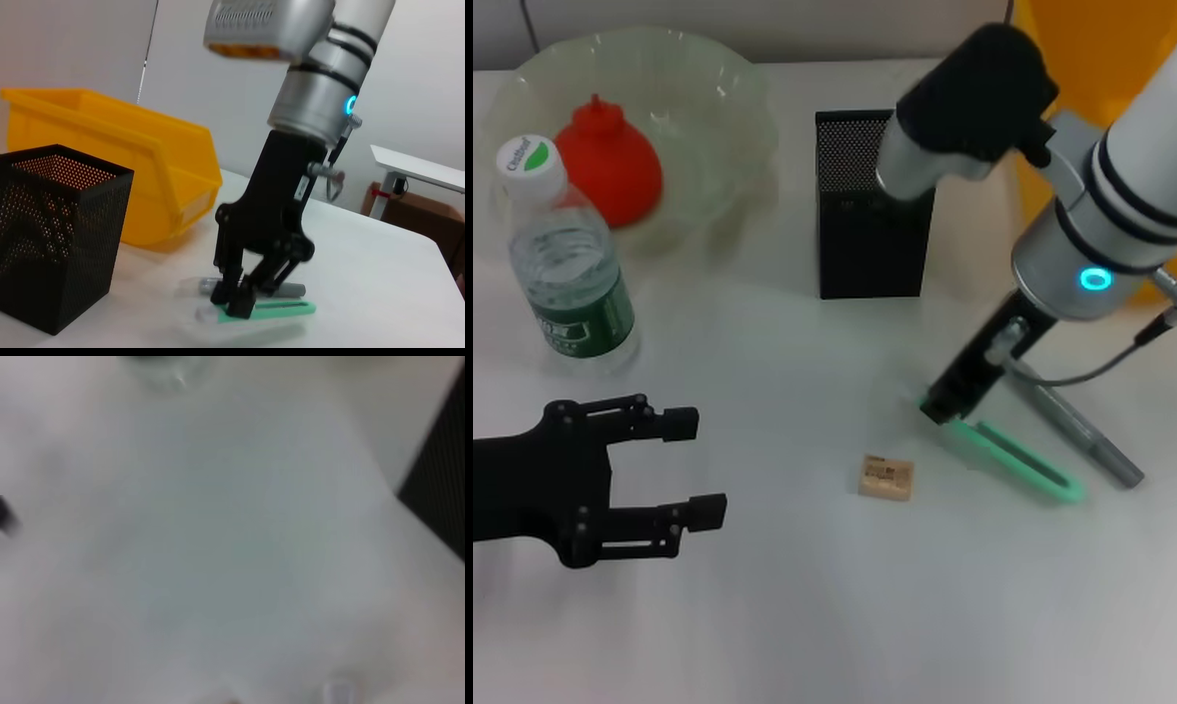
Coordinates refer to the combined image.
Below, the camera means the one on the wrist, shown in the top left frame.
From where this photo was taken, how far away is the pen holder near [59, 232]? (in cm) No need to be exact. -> 29 centimeters
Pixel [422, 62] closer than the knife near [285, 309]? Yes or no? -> no
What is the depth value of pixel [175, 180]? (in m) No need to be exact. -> 0.54 meters
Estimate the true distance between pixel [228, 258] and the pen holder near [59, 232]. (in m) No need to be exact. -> 0.12 meters
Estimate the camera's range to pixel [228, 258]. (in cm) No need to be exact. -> 33 centimeters
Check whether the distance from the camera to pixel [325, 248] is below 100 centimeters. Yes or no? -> yes
